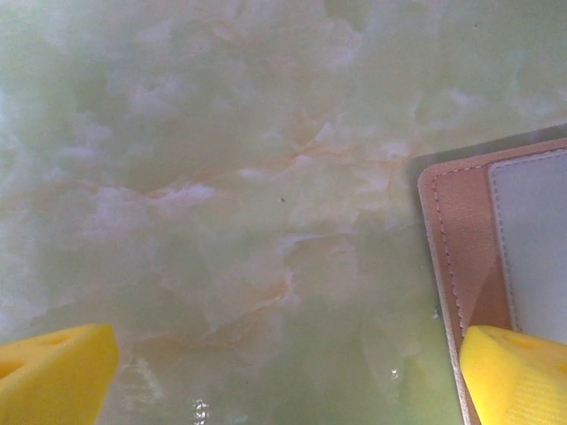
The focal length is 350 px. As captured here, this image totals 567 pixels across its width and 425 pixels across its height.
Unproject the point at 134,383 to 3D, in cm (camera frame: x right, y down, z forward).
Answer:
(-4.4, 5.0, 10.1)

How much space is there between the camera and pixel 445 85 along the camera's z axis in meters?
0.10

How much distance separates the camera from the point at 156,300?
0.10m

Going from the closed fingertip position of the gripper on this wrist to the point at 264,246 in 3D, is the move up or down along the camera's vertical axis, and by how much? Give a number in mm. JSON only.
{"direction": "up", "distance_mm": 20}

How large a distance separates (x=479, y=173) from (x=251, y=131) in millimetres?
64

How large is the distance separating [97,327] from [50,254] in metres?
0.03

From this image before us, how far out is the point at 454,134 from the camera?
99 mm

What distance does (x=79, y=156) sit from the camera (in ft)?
0.34

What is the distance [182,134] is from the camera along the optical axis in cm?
10.2

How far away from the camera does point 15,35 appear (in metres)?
0.10

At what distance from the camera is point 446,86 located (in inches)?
3.90

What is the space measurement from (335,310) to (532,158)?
66 millimetres

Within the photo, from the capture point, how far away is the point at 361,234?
0.326 ft

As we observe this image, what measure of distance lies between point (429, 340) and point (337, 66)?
8.3cm

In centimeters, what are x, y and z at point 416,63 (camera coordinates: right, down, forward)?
(3.8, -4.3, 9.9)

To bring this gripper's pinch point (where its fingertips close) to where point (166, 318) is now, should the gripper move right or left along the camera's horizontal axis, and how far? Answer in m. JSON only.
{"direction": "left", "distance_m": 0.035}

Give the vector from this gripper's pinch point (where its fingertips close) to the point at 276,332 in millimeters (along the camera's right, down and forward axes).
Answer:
(-3, 5, 5)

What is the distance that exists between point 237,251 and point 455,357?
6.8cm

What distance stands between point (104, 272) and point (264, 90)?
7.1 cm

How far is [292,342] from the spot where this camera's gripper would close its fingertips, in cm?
0.9

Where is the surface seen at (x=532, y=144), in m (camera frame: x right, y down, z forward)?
(0.070, -0.019, 0.096)

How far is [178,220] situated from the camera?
101 millimetres
